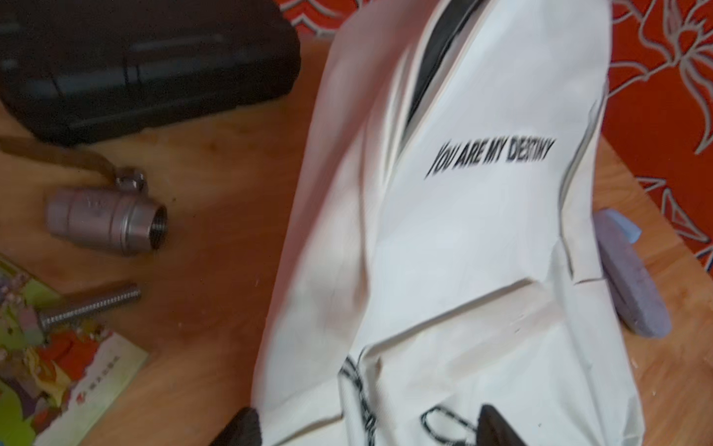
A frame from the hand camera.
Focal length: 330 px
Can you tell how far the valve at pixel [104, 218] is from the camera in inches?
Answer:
9.4 inches
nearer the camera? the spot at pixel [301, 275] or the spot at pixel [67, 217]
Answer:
The spot at pixel [301, 275]
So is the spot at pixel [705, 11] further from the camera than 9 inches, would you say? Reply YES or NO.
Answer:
YES
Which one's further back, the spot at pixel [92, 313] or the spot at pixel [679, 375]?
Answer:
The spot at pixel [679, 375]
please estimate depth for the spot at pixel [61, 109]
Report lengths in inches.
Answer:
10.0 inches
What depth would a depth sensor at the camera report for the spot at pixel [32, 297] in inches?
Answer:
9.3 inches
